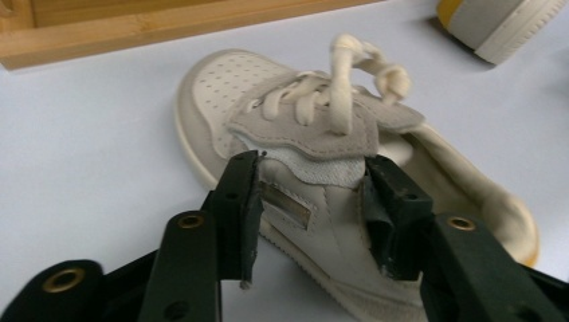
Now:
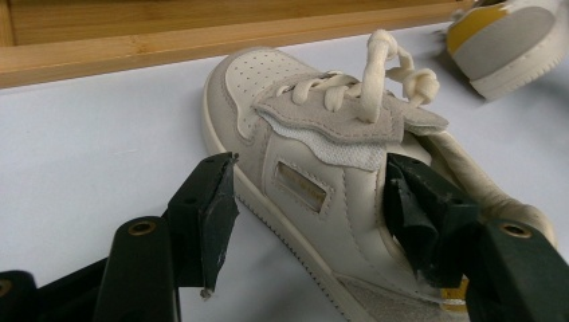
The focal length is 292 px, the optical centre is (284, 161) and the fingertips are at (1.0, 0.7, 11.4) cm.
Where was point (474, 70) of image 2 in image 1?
[470, 40]
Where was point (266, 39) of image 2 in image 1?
[264, 13]
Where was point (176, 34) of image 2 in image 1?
[177, 11]
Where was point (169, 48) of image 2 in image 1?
[171, 26]
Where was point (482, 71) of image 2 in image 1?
[478, 39]
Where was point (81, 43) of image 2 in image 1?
[91, 24]
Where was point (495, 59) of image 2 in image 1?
[487, 22]
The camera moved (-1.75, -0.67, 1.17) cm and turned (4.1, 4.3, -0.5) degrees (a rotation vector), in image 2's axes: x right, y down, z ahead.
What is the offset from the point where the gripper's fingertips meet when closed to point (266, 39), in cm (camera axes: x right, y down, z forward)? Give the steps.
Same point in image 1: (264, 13)
Lens distortion: small
Corrected for the turn = (264, 13) rotated by (-4.1, -4.3, 0.5) degrees = (244, 37)
Disparity in x = 244 − 266 = -22 px
Pixels from centre = 244 − 284 = -40 px
Depth = (focal length × move right − pixels from centre × move ahead) ÷ disparity = (292 × (-1.75) − (-40) × 1.17) ÷ (-22) = (-511 − (-46.8)) ÷ (-22) = -464.2 ÷ (-22) = 21.1 cm
Right of the camera = (x − centre x) × depth ÷ focal length = (266 − 284) × 21.1 ÷ 292 = -1.3 cm
Down from the camera = (y − centre y) × depth ÷ focal length = (39 − 161) × 21.1 ÷ 292 = -8.8 cm
From the fingertips = (right, down, depth) − fingertips = (-1.3, -8.8, 21.1) − (1.0, 0.7, 11.4) = (-2.3, -9.5, 9.7) cm
Between the fingers? no
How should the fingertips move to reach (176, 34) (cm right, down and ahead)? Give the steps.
Same point in image 1: (177, 11)
Lens distortion: small
Corrected for the turn = (177, 11) rotated by (-4.1, -4.3, 0.5) degrees = (157, 31)
Disparity in x = 157 − 176 = -19 px
Pixels from centre = 157 − 284 = -127 px
Depth = (focal length × move right − pixels from centre × move ahead) ÷ disparity = (292 × (-1.75) − (-127) × 1.17) ÷ (-19) = (-511 − (-148.59)) ÷ (-19) = -362.41 ÷ (-19) = 19.1 cm
Right of the camera = (x − centre x) × depth ÷ focal length = (176 − 284) × 19.1 ÷ 292 = -7.1 cm
Down from the camera = (y − centre y) × depth ÷ focal length = (34 − 161) × 19.1 ÷ 292 = -8.3 cm
From the fingertips = (right, down, depth) − fingertips = (-7.1, -8.3, 19.1) − (1.0, 0.7, 11.4) = (-8.1, -9.0, 7.7) cm
Between the fingers? no
